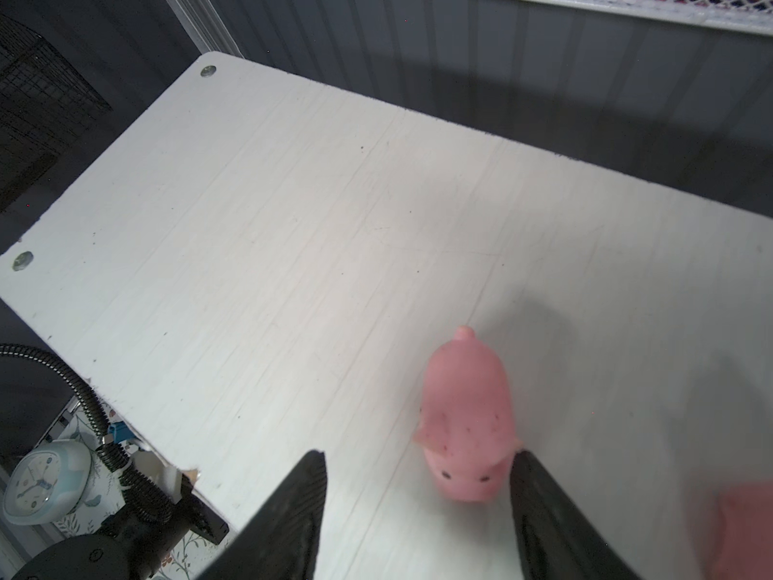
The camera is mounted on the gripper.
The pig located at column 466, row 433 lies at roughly 97mm from the camera.
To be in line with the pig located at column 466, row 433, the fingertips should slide 15mm right.
